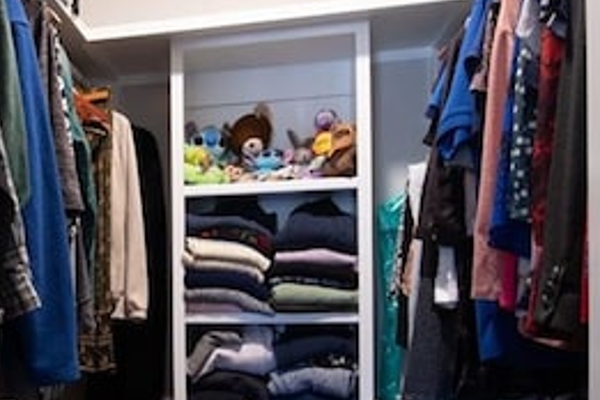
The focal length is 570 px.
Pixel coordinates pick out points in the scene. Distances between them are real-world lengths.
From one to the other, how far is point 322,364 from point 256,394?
219 millimetres

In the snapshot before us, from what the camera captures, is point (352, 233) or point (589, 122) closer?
point (589, 122)

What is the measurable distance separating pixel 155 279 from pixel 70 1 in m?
0.89

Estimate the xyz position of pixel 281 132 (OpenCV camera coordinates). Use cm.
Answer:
(-9, -22, 211)

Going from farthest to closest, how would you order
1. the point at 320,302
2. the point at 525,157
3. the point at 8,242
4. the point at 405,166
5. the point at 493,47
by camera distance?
the point at 405,166, the point at 320,302, the point at 493,47, the point at 525,157, the point at 8,242

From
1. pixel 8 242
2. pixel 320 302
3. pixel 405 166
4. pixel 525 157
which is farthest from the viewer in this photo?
pixel 405 166

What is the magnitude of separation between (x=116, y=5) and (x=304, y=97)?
29.1 inches

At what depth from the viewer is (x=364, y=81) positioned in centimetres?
183

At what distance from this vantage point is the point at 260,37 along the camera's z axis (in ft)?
6.08

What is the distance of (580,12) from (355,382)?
1.12 m

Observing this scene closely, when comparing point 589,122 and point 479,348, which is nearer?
point 589,122

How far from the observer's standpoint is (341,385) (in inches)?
67.2

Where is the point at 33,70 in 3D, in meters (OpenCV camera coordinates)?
(-0.46, -0.23, 0.94)

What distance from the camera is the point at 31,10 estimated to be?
118cm

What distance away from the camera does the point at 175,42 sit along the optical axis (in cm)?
181

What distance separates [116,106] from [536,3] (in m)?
1.49

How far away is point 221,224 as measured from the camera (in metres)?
1.83

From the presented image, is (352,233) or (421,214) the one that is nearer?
(421,214)

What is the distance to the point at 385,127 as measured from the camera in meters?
2.14

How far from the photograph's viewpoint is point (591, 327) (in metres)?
0.69

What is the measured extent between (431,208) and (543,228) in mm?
367

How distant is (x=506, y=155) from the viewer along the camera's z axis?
1.02 metres

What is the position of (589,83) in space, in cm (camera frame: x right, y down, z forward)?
(28, -11, 74)
